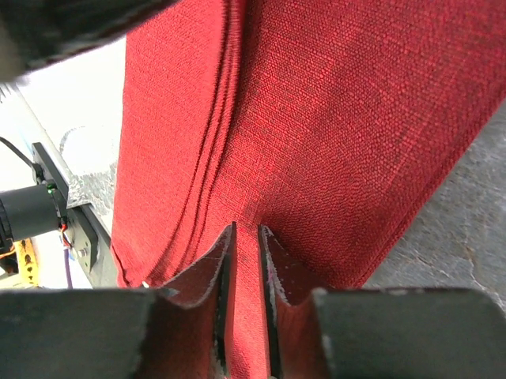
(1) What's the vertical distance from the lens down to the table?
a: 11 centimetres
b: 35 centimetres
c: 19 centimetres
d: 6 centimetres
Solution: a
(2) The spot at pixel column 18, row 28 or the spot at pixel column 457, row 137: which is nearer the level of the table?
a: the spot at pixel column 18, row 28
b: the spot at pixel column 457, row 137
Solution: b
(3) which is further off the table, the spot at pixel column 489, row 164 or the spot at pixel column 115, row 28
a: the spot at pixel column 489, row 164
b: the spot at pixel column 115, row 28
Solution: b
